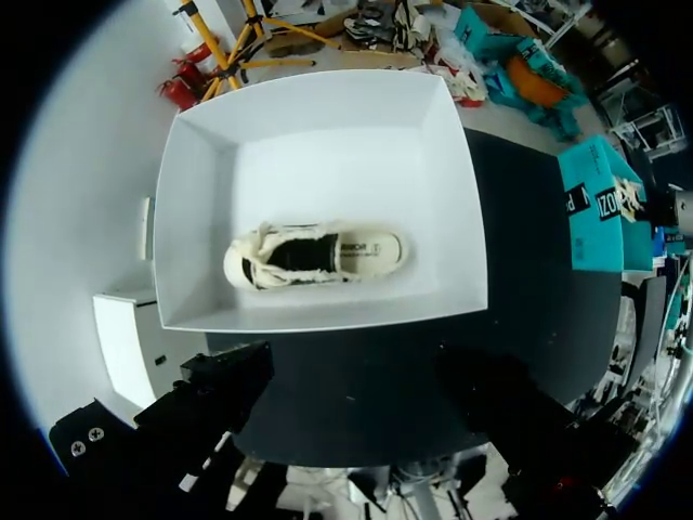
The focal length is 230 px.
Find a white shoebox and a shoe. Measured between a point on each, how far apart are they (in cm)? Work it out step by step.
White shoebox: pixel (342, 145), depth ≈ 33.9 cm
Shoe: pixel (275, 257), depth ≈ 28.2 cm
Offset across the image ≈ 20.4 cm
Depth offset = 33.9 - 28.2 = 5.7 cm
Straight-line distance = √(offset across the image² + depth offset²) = √(20.4² + 5.7²) = 21.2 cm
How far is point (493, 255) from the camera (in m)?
0.345
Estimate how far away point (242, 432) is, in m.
0.344
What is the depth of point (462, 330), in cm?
34.6
